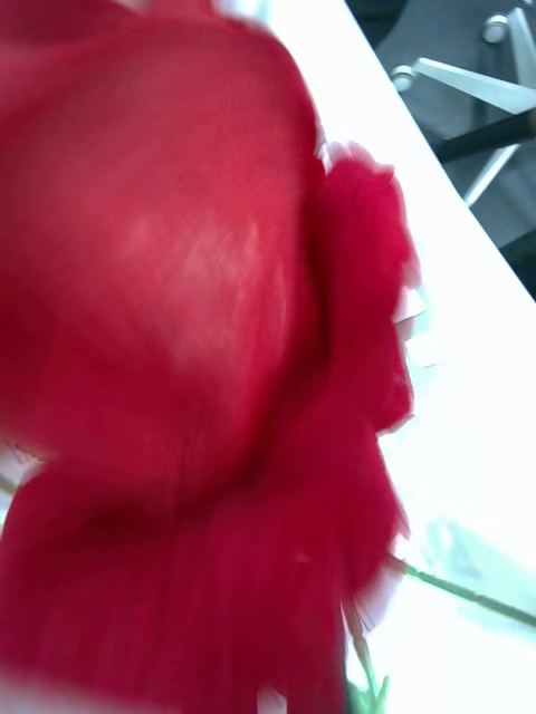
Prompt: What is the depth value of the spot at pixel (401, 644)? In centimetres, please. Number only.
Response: 24.4

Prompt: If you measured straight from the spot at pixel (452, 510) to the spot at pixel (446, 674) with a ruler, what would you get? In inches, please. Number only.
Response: 3.5

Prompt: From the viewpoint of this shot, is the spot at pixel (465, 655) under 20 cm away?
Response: No

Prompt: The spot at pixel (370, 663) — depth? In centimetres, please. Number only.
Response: 23.8

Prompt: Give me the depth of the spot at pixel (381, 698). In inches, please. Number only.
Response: 9.3

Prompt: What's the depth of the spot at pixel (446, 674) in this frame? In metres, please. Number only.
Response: 0.243

